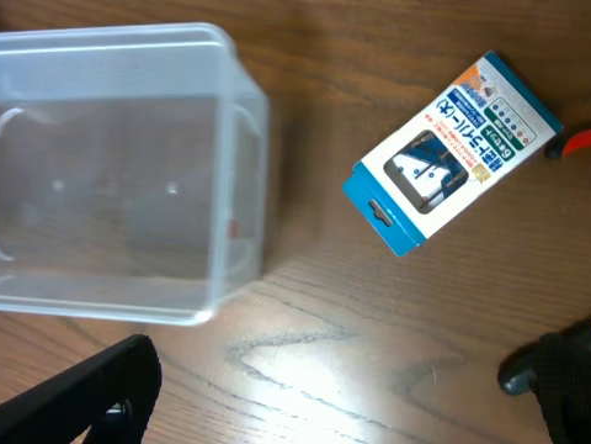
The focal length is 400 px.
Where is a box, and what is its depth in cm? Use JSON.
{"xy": [485, 125], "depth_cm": 28.2}
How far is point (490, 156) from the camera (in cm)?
28.1
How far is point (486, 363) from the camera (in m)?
0.299
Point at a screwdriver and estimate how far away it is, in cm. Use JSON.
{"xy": [516, 375], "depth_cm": 28.5}
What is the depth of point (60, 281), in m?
0.370
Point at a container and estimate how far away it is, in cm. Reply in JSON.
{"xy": [108, 117], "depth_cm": 36.5}
